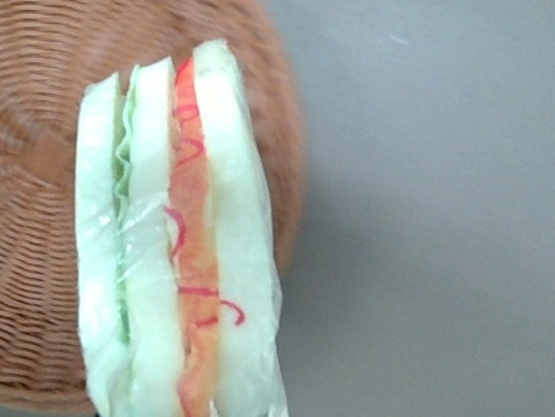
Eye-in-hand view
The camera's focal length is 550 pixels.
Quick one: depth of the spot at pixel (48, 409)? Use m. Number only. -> 0.308
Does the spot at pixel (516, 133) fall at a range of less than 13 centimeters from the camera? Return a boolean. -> False
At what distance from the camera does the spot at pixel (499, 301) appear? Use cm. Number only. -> 35.1
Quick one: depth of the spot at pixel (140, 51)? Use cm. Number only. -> 30.6
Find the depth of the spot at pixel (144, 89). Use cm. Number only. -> 16.2
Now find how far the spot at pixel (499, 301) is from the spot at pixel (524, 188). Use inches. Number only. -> 2.8
